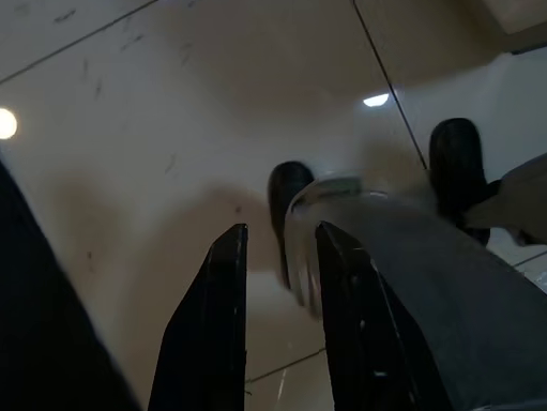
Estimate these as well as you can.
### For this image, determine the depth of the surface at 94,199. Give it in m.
0.638 meters

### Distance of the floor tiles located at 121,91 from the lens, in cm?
62.0 centimeters

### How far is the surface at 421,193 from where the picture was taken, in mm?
661 millimeters

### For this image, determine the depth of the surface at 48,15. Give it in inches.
23.8 inches

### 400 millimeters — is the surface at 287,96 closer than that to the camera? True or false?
false

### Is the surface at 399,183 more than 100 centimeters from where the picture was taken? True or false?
false

